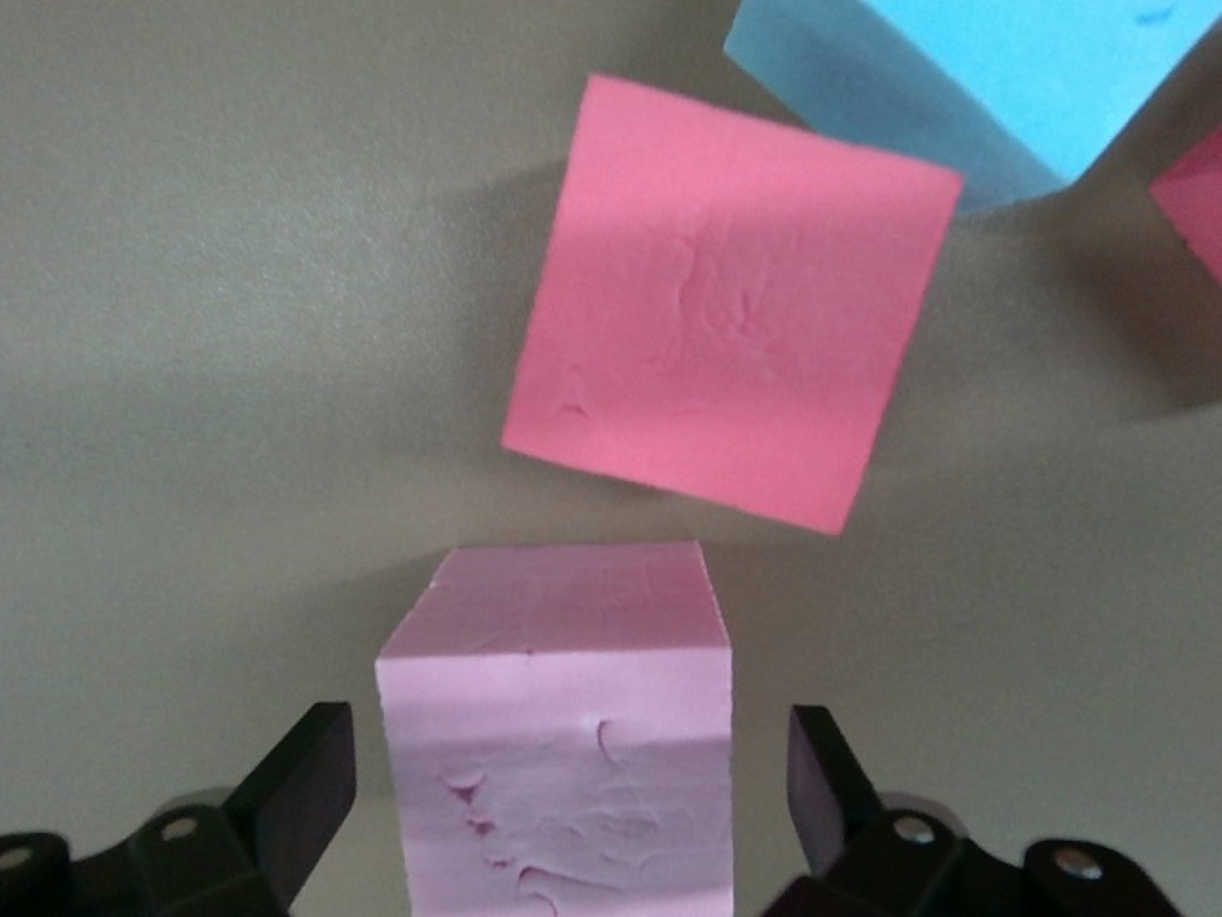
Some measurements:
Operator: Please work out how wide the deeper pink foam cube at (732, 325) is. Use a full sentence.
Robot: The physical width of the deeper pink foam cube at (732, 325) comes out to 59 mm.
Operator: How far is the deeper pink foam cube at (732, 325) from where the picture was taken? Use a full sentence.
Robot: The distance from the camera to the deeper pink foam cube at (732, 325) comes out to 117 mm.
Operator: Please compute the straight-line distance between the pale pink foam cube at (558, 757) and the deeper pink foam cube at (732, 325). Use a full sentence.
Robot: The Euclidean distance from the pale pink foam cube at (558, 757) to the deeper pink foam cube at (732, 325) measures 83 mm.
